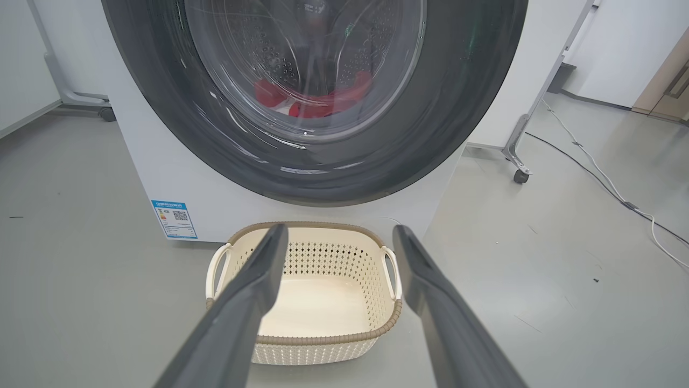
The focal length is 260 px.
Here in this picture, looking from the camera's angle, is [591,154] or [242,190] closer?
[242,190]

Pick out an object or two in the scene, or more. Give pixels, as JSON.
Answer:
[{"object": "cable", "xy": [609, 182]}]

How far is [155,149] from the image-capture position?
434 millimetres

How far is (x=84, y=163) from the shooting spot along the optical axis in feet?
2.565

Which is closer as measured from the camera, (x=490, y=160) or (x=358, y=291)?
(x=358, y=291)

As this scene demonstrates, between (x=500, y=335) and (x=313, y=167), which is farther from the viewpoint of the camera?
(x=500, y=335)

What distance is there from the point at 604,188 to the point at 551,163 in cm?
24.3

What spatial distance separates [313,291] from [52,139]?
106.7 centimetres

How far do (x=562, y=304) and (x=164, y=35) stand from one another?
3.106ft

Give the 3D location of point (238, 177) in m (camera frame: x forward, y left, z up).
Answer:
(0.414, 0.166, 0.050)

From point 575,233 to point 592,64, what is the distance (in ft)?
8.669

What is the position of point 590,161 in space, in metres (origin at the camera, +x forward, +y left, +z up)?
(1.387, -1.338, 0.260)

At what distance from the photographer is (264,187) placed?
417 millimetres

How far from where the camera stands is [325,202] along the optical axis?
0.417 m

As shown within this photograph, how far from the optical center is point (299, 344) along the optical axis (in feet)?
1.077

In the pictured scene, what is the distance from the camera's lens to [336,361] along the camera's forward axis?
0.430 metres

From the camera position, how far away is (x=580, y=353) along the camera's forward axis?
53.8 centimetres

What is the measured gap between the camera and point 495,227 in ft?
2.728
